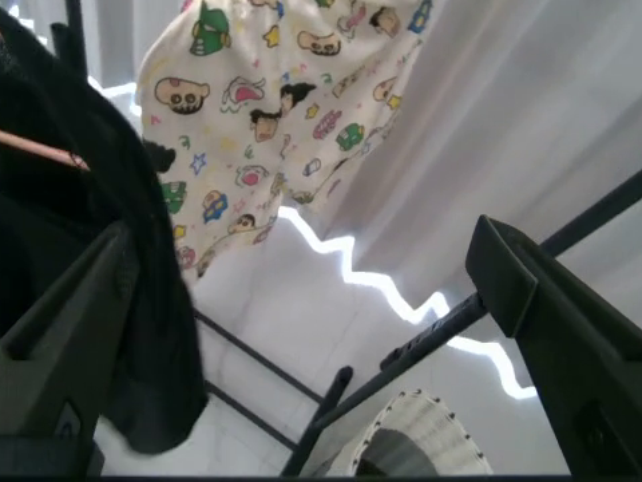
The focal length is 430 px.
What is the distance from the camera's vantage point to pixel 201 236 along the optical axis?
1.924 feet

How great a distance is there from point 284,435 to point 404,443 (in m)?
0.328

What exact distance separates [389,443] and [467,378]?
465 millimetres

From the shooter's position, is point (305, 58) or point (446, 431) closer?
point (305, 58)

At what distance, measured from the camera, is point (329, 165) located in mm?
638

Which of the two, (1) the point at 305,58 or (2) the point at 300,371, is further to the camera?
(2) the point at 300,371

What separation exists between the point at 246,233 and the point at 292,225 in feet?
2.300

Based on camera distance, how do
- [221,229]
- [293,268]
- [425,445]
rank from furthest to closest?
[293,268]
[425,445]
[221,229]

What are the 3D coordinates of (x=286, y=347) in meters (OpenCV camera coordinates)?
(-0.098, 0.295, 1.187)

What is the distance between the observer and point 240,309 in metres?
1.197

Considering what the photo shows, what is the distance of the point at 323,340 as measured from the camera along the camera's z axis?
4.010 feet

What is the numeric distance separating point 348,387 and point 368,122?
798 millimetres

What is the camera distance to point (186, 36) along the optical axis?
1.208 feet

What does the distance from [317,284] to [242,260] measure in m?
0.235

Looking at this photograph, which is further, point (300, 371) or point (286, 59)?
point (300, 371)

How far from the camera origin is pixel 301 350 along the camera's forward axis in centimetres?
119.4

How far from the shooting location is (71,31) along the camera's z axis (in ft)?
1.935

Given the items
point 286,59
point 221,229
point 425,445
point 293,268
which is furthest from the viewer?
point 293,268

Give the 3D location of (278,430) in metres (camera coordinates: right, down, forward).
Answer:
(-0.109, 0.480, 1.077)

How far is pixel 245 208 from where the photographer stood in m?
0.612

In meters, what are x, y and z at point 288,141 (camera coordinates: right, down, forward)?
(-0.044, -0.128, 0.553)

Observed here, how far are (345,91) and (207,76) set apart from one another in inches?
7.30

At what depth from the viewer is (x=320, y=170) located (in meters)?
0.633
